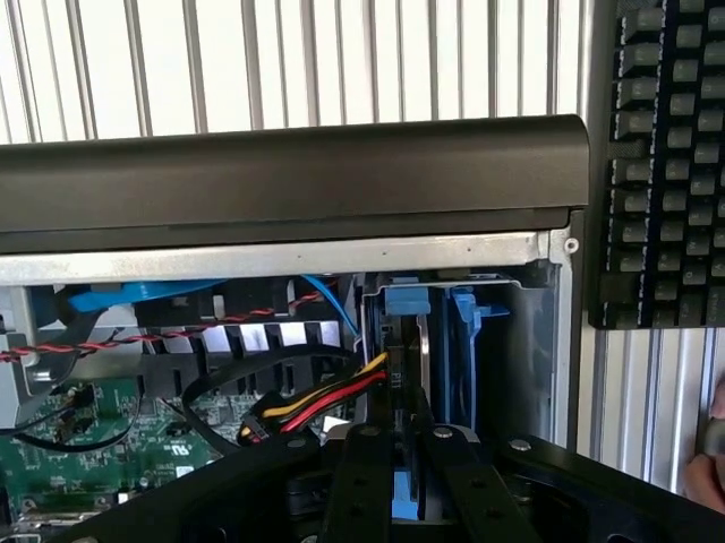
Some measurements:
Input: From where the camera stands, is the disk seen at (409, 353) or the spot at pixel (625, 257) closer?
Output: the disk seen at (409, 353)
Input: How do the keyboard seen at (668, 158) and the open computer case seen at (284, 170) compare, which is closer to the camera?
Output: the open computer case
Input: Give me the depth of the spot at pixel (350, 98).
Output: 0.308 m
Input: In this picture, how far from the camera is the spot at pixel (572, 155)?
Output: 0.141 m
